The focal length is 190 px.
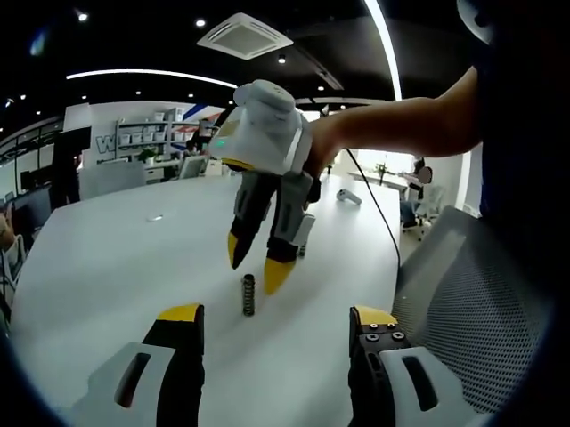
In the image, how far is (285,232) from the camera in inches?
7.22

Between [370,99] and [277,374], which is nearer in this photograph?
[277,374]

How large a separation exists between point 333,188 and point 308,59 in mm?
3557

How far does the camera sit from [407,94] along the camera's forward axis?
3.014 m

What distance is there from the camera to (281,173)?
15.0 centimetres

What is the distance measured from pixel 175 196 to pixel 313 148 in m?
0.731

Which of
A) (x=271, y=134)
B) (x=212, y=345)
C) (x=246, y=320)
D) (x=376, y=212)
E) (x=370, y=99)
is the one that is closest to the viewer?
(x=271, y=134)

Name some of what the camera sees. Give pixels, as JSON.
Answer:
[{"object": "mesh chair", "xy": [463, 294]}]

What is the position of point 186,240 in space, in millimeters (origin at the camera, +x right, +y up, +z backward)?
(-208, -44, -372)

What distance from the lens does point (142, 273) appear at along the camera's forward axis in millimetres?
243

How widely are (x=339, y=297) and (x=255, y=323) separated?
0.130 meters

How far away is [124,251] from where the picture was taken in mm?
286

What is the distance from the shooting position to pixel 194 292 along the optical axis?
235 mm

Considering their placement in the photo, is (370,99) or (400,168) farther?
(370,99)

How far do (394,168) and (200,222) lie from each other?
4.470 metres

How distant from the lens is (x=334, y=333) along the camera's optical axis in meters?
0.193

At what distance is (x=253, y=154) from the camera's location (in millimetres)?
131

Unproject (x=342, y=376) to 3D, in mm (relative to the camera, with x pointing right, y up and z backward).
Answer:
(61, -158, -134)
